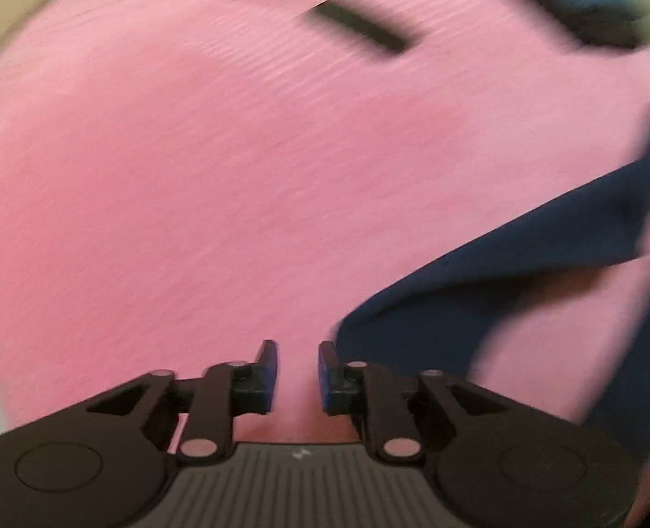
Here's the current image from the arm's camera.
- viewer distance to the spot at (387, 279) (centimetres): 30
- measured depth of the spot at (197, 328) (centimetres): 30
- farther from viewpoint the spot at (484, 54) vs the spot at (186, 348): spot at (484, 54)
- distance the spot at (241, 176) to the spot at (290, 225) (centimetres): 8
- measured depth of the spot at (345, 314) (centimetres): 30
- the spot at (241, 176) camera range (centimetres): 34
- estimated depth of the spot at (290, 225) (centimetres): 32
